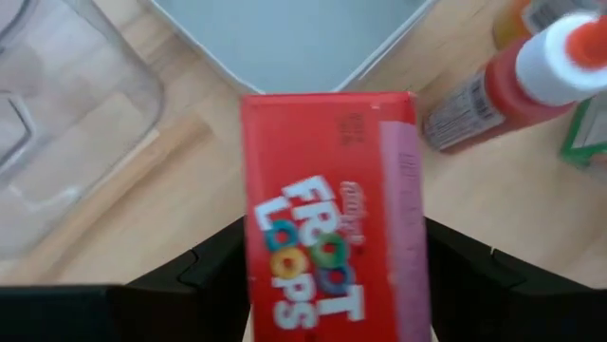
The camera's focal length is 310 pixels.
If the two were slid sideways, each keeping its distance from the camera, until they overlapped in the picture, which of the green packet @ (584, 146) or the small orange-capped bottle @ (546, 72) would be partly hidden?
the green packet
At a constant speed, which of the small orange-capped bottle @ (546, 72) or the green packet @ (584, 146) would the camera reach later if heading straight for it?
the green packet
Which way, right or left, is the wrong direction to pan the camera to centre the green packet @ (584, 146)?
left
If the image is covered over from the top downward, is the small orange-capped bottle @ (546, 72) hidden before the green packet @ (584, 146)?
yes
